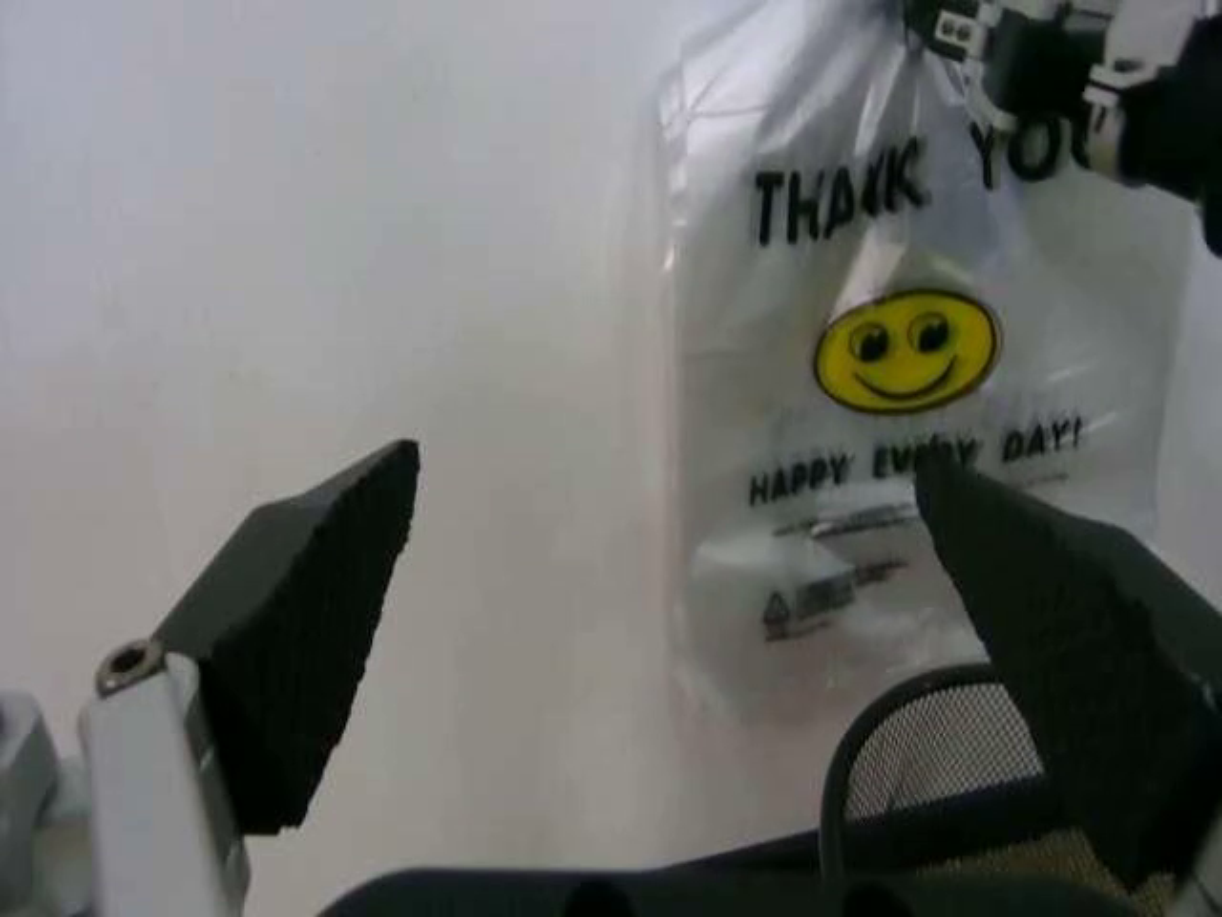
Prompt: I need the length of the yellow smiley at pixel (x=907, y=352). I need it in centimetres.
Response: close to 11.6 centimetres

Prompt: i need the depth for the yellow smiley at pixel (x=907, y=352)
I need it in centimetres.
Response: I'd estimate 38.9 centimetres.

